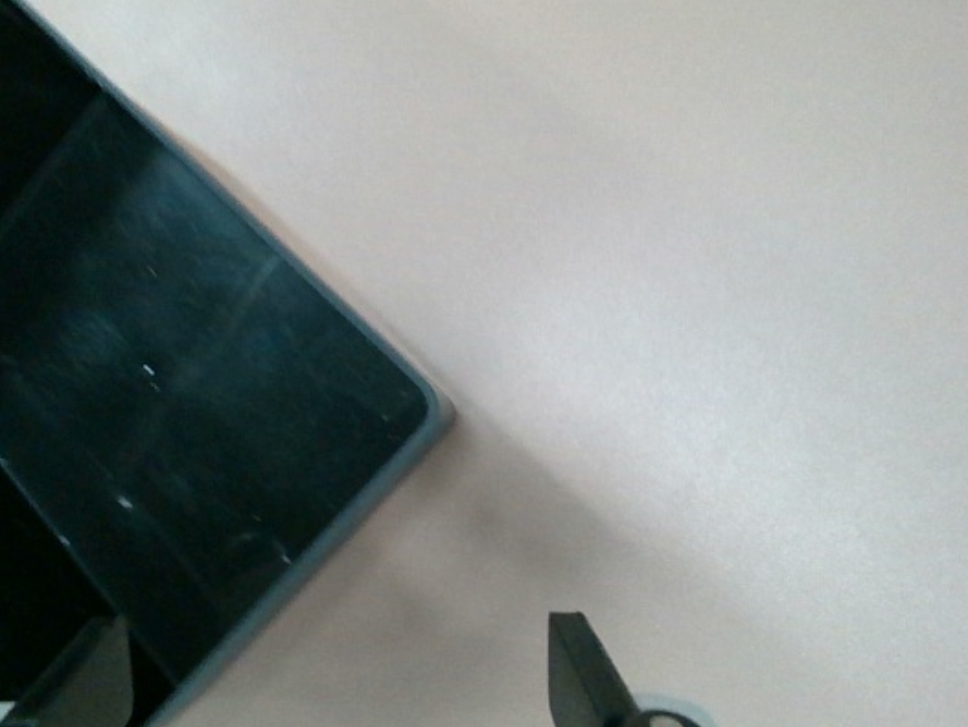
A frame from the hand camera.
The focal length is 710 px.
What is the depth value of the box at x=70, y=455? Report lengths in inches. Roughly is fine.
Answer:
17 in.
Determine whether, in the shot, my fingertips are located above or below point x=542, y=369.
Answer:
Below.
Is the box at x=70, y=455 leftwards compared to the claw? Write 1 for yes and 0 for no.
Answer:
1
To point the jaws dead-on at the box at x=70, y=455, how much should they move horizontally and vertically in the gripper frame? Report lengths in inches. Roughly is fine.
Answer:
Left 7 in; down 1 in.
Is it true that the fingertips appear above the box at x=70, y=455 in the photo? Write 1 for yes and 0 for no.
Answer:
0.
